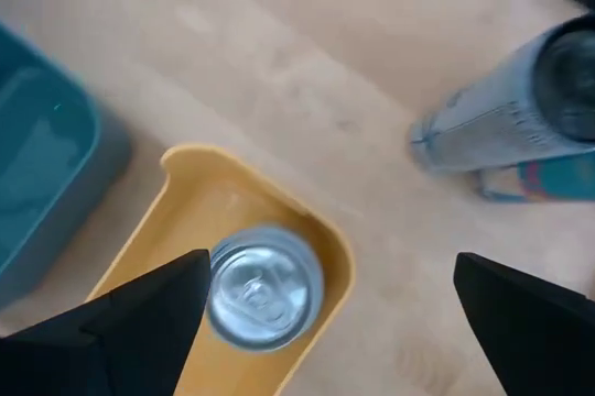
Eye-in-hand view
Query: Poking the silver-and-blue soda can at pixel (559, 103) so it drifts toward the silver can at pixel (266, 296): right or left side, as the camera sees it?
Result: right
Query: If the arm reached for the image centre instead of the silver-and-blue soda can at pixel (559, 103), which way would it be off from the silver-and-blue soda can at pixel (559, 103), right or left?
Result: left
